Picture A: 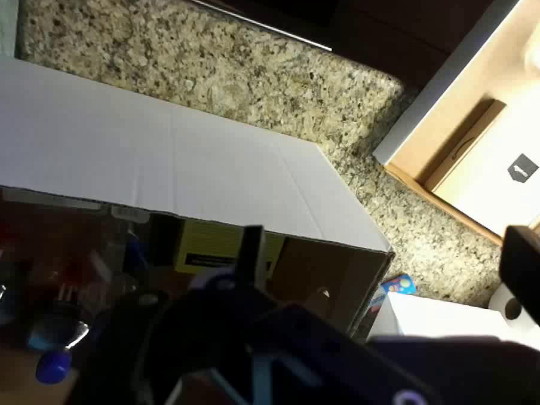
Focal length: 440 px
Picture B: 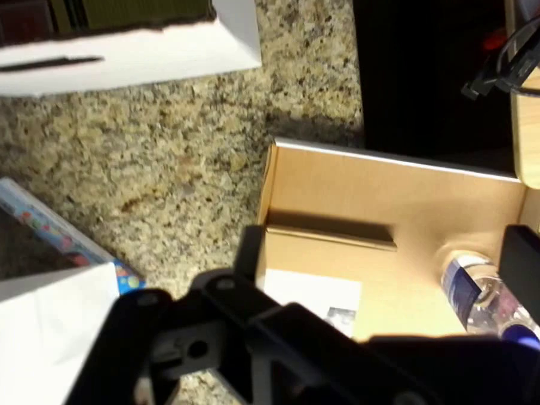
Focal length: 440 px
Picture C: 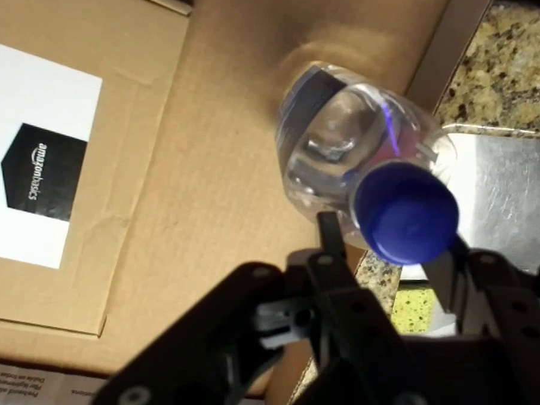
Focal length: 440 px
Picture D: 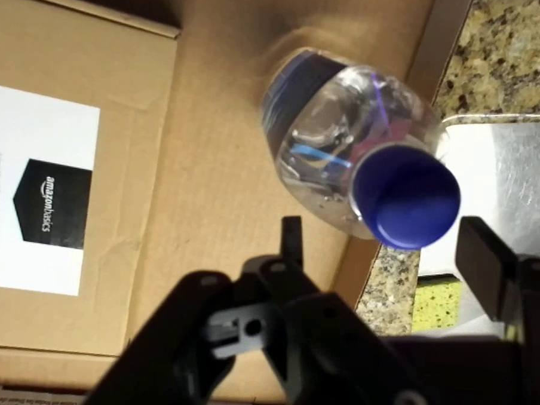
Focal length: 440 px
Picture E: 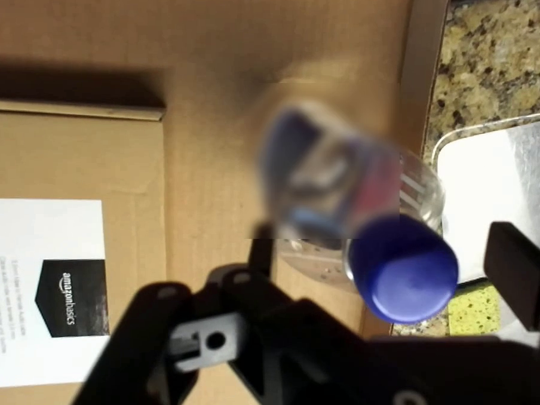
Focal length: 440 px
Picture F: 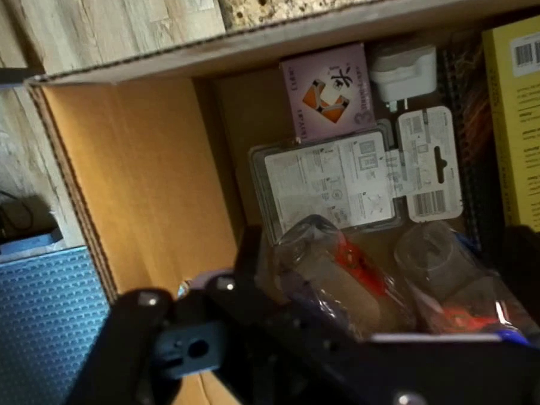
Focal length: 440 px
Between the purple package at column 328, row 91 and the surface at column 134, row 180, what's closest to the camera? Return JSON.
{"value": "surface at column 134, row 180"}

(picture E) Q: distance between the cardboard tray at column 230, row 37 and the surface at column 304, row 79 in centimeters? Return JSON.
{"value_cm": 5.4}

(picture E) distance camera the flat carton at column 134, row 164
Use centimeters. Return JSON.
{"value_cm": 27.5}

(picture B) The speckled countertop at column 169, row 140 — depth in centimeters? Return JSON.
{"value_cm": 55.1}

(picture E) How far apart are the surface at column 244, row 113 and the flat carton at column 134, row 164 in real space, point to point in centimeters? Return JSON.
{"value_cm": 7.8}

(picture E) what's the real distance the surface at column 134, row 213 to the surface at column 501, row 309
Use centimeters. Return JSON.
{"value_cm": 49.2}

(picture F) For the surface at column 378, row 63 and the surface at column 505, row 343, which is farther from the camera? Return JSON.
{"value": "surface at column 378, row 63"}

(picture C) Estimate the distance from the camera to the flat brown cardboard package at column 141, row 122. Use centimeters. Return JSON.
{"value_cm": 27.8}

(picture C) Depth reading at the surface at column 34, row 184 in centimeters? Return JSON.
{"value_cm": 28.3}

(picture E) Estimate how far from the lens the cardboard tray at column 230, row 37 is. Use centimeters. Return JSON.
{"value_cm": 27.7}

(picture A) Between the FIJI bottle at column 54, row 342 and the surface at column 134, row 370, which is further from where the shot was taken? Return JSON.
{"value": "FIJI bottle at column 54, row 342"}

